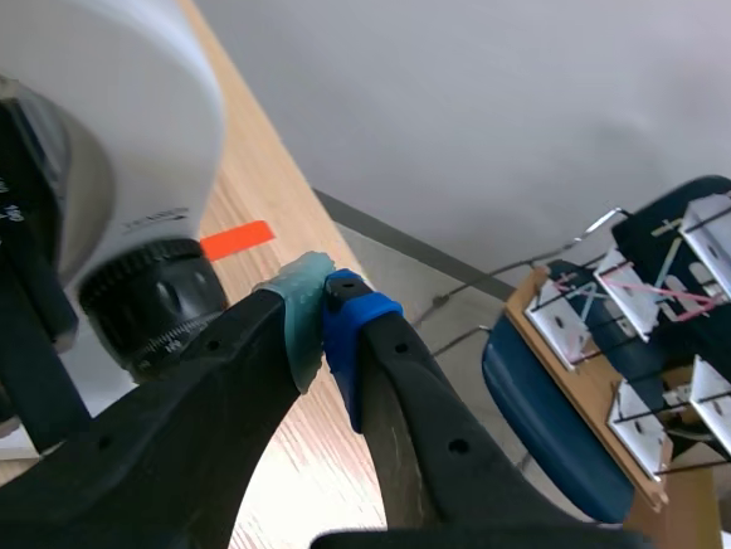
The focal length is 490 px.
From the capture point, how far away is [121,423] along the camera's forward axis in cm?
6.7

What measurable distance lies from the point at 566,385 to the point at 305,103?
2.688 feet

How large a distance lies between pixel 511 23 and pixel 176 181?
0.89 meters

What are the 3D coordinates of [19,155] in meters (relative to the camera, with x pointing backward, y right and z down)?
(-0.156, -0.110, -0.038)

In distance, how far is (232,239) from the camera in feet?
1.30

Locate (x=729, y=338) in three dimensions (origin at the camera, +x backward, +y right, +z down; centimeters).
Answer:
(-95.4, 71.8, 12.6)

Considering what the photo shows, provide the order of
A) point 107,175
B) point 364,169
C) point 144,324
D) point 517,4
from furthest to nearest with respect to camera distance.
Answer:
point 364,169 > point 517,4 > point 144,324 > point 107,175

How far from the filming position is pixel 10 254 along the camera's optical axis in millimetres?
138

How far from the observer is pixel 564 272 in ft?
3.51

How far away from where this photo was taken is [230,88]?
18.17 inches

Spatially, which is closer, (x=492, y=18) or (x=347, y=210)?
(x=492, y=18)

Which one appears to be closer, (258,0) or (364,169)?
(258,0)

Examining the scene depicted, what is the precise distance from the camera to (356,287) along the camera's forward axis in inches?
4.46

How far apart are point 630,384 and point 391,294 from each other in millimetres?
674

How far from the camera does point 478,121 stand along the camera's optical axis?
1084mm

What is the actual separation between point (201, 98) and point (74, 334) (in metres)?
0.08

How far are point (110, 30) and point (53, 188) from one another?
0.08m

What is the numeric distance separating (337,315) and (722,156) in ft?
4.13

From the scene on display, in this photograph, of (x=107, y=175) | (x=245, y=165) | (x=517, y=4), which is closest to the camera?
(x=107, y=175)

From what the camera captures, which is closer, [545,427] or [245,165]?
[245,165]

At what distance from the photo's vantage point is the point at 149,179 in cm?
16.3

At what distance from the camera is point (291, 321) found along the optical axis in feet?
0.36

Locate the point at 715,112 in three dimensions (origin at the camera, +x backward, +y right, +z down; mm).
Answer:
(-972, 702, -325)
